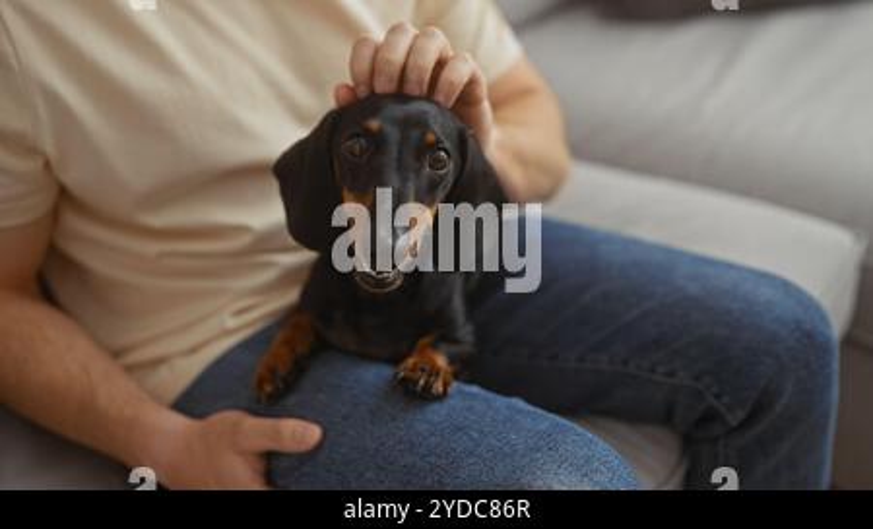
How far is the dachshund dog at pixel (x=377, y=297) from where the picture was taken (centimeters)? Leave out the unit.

133.6

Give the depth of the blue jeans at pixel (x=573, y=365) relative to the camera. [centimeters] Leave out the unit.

155.2

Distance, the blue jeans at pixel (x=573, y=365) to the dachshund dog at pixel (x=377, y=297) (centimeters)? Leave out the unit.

30.1

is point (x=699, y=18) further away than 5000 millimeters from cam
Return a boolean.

false

